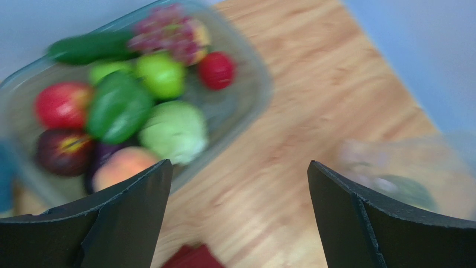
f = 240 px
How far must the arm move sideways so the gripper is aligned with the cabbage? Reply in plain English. I'd say 0.095 meters left.
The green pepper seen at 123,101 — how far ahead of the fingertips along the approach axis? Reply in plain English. Looks like 0.145 meters.
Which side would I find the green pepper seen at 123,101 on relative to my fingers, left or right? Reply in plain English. The answer is left.
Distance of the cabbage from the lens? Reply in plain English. Close to 0.333 meters.
